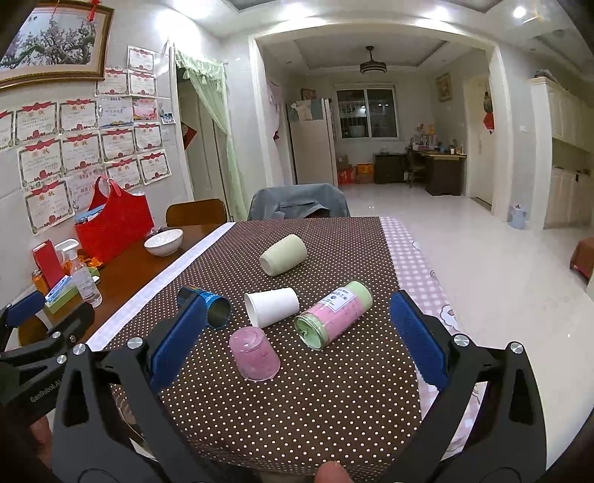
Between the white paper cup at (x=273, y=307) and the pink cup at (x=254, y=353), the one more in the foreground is the pink cup.
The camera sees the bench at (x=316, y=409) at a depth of 231 mm.
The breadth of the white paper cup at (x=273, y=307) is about 59 mm.
